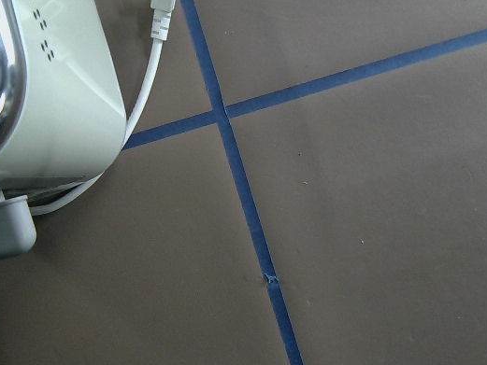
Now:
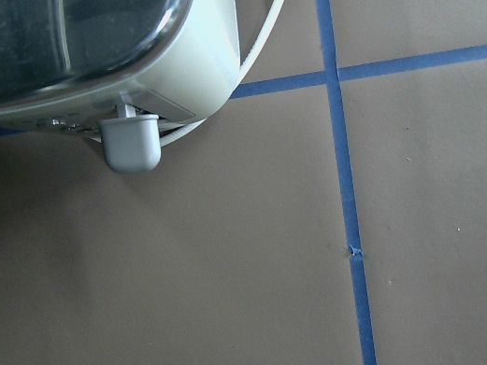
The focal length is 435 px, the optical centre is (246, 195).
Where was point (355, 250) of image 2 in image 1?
[271, 277]
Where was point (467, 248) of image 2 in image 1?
[373, 258]
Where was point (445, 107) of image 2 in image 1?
[331, 130]
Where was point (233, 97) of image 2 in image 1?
[127, 148]
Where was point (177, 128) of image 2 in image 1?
[74, 187]
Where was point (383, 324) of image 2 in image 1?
[309, 344]
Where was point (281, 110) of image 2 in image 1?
[178, 154]
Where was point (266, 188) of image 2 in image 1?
[175, 231]
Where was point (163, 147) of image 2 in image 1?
[61, 208]
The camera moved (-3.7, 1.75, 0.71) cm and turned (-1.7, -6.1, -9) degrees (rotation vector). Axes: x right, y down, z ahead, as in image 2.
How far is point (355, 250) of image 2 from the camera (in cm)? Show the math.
Match in image 1: (271, 277)
Lens distortion: small
With the camera's turn undone = (271, 277) rotated by (1.7, 6.1, 9) degrees = (305, 271)
Shift in x = 305 − 355 = -50 px
Pixels from centre = 305 − 246 = 59 px
Depth = (focal length × move right − pixels from centre × move ahead) ÷ shift = (435 × (-3.7) − 59 × 0.71) ÷ (-50) = (-1609.5 − 41.89) ÷ (-50) = -1651.39 ÷ (-50) = 33.0 cm
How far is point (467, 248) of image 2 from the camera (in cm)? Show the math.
Match in image 1: (373, 258)
Lens distortion: small
With the camera's turn undone = (373, 258) rotated by (1.7, 6.1, 9) degrees = (413, 270)
Shift in x = 413 − 467 = -54 px
Pixels from centre = 413 − 246 = 167 px
Depth = (focal length × move right − pixels from centre × move ahead) ÷ shift = (435 × (-3.7) − 167 × 0.71) ÷ (-54) = (-1609.5 − 118.57) ÷ (-54) = -1728.07 ÷ (-54) = 32.0 cm
